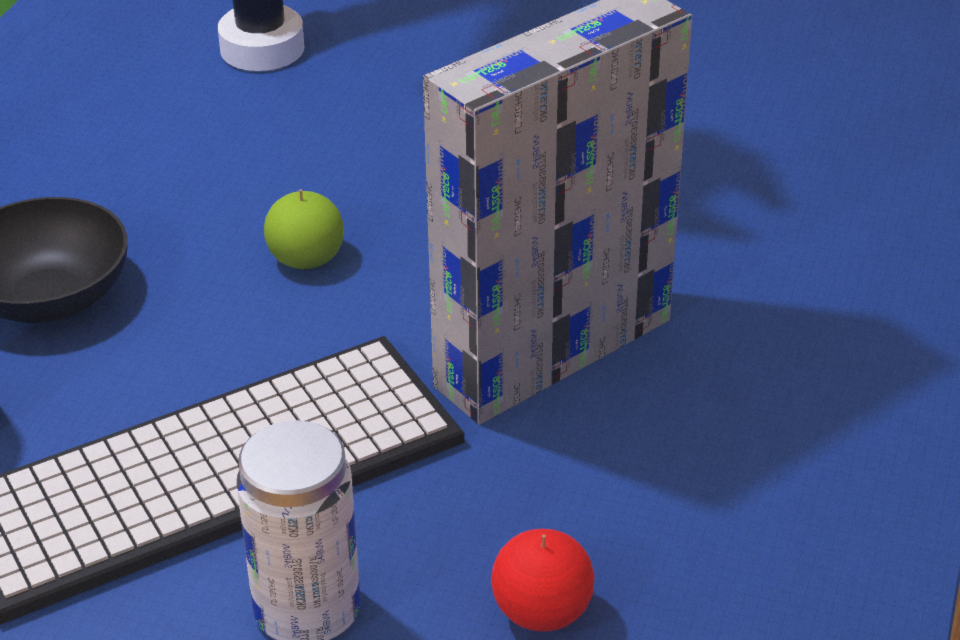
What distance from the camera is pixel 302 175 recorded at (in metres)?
1.64

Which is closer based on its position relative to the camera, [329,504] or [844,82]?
[329,504]

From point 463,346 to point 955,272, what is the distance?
446 mm

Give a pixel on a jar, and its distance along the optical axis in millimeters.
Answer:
(299, 531), 1146 millimeters

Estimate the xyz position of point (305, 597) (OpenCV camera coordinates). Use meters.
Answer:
(-0.113, 0.179, 1.185)

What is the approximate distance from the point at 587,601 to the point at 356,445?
0.758ft

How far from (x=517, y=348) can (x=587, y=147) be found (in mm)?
165

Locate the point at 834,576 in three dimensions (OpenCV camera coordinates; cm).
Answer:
(24.4, 17.7, 126.4)

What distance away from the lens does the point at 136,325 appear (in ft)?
4.86

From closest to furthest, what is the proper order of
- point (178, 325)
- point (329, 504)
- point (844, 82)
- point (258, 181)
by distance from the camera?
1. point (329, 504)
2. point (178, 325)
3. point (258, 181)
4. point (844, 82)

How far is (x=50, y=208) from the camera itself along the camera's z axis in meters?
1.54

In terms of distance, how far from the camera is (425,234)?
5.161 feet

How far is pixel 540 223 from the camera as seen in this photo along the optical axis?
4.299 ft

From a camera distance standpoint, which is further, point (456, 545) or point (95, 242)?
point (95, 242)

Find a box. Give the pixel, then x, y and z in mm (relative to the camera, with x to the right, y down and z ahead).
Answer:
[553, 198], at (52, -86, 1306)

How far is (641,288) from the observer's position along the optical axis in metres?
1.43

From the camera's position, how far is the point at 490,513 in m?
1.31

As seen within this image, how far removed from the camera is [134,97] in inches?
68.71

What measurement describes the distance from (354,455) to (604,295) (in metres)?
0.23
